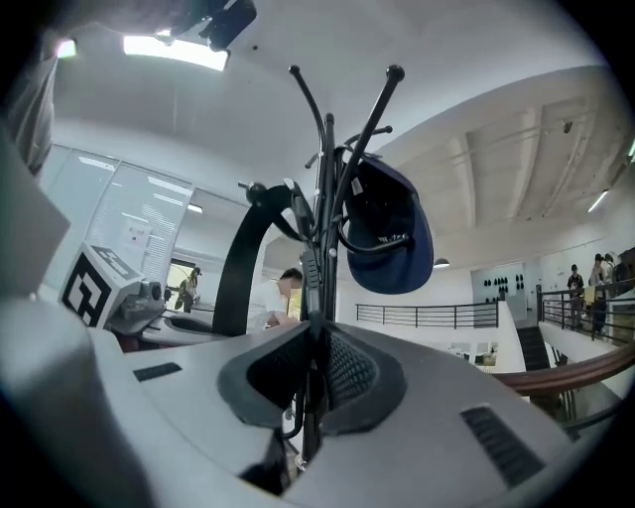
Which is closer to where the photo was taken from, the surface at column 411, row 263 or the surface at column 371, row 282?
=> The surface at column 411, row 263
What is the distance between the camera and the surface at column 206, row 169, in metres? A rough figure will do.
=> 1.5m
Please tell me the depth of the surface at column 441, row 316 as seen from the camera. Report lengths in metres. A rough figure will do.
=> 4.3m
